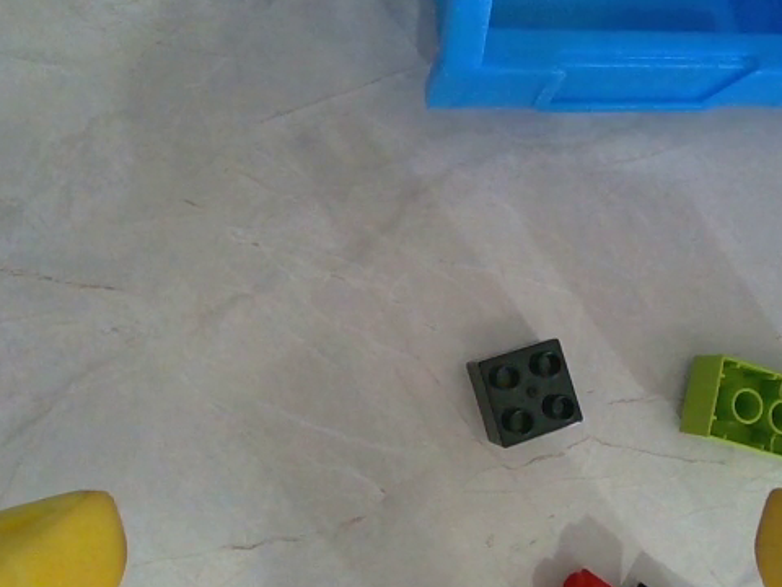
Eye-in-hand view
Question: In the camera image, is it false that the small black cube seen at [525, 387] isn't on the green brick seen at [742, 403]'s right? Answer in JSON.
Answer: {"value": "no"}

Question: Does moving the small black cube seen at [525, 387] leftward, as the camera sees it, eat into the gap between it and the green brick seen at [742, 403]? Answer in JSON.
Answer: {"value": "no"}

